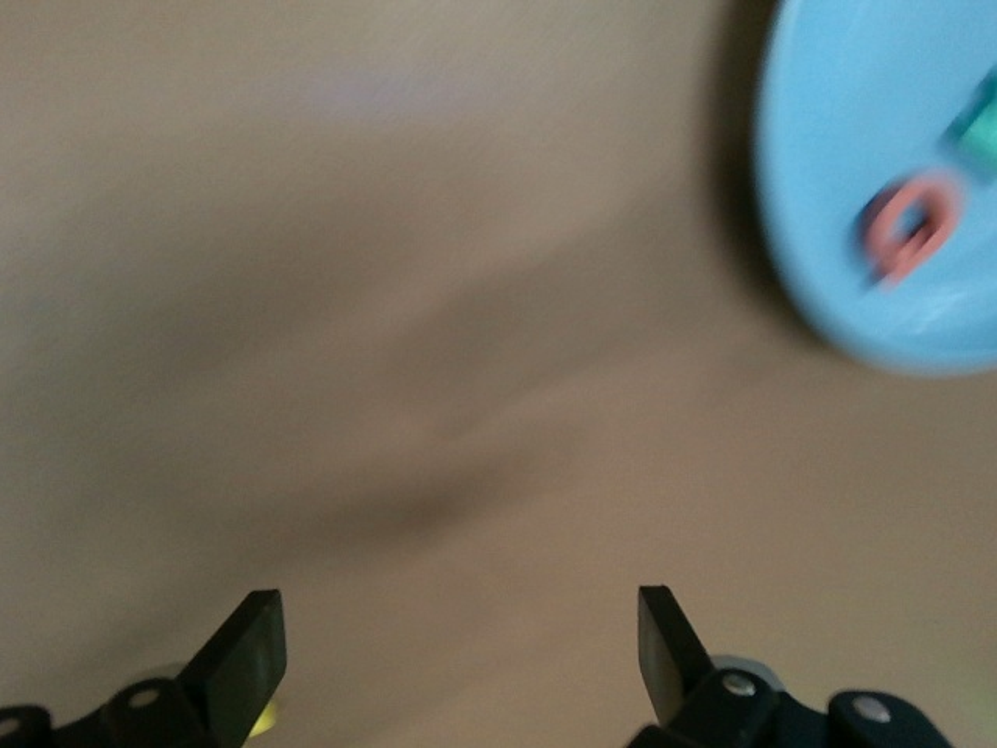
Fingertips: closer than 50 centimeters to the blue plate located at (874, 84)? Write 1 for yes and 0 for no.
1
